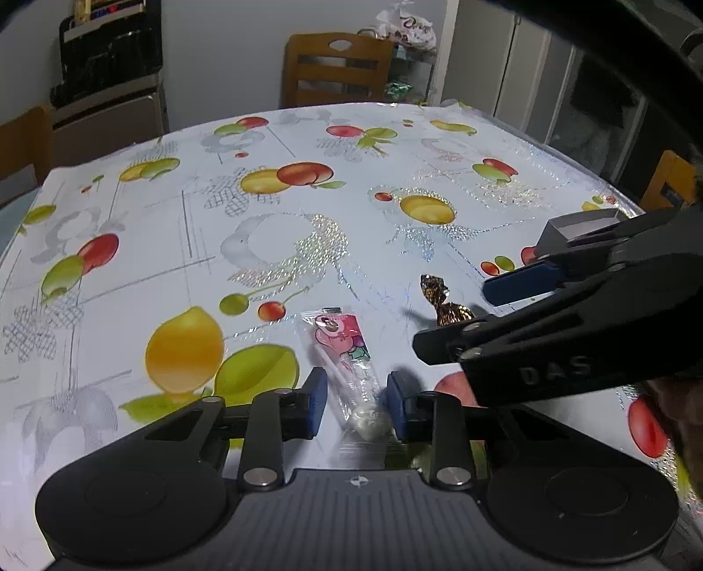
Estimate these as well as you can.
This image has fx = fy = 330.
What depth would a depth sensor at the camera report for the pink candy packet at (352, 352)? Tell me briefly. Depth: 177 millimetres.
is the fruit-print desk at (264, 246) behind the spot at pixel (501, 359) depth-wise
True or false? True.
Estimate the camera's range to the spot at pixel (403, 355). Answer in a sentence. It's roughly 192 millimetres from the lens.
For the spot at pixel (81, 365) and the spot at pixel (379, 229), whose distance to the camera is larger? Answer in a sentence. The spot at pixel (379, 229) is the farther one.
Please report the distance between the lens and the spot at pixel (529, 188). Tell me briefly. 385 millimetres.
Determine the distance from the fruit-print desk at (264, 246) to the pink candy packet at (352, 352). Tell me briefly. 124 millimetres
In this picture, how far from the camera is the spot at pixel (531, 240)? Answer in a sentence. It's roughly 294 millimetres from the lens.
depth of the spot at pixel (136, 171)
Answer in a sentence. That's 338 millimetres.
